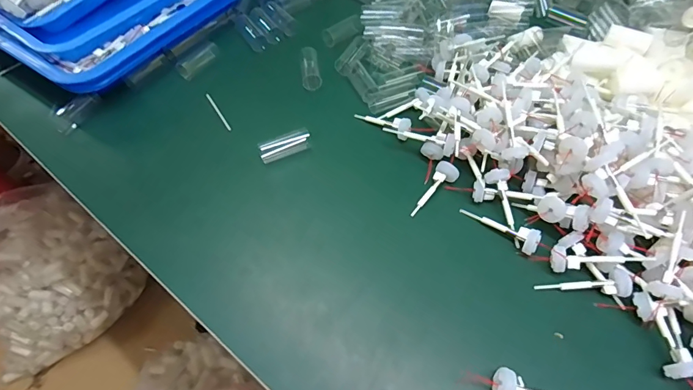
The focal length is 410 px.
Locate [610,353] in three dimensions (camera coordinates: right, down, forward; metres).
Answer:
(0.189, 0.114, 0.293)

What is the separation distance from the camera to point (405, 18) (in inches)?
19.10

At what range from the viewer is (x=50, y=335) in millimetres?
920

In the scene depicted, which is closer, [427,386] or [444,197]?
[427,386]

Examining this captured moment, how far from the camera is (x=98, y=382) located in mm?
1001

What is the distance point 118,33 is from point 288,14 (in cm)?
19.5

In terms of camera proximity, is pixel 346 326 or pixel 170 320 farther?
pixel 170 320

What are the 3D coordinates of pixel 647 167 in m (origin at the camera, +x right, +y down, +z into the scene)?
(0.232, -0.021, 0.316)

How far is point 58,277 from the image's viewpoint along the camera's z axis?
0.885 meters

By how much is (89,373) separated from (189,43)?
925 mm

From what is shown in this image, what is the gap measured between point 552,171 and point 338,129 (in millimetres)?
202

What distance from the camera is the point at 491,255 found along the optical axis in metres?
0.335

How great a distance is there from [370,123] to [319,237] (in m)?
0.134

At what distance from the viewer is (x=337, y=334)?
1.003 feet

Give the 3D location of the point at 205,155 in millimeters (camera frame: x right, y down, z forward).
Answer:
(-137, -38, 397)

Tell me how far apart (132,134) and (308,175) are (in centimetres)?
18.1

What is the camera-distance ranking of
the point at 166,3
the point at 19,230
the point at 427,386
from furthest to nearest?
the point at 19,230 > the point at 166,3 > the point at 427,386

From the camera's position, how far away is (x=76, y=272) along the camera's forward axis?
89.2 centimetres

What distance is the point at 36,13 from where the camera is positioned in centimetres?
44.9

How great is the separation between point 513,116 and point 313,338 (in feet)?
0.797

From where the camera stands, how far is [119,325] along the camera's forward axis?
1.045 m

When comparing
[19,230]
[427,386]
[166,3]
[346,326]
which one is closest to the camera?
[427,386]

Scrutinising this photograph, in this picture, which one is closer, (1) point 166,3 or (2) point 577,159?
(2) point 577,159
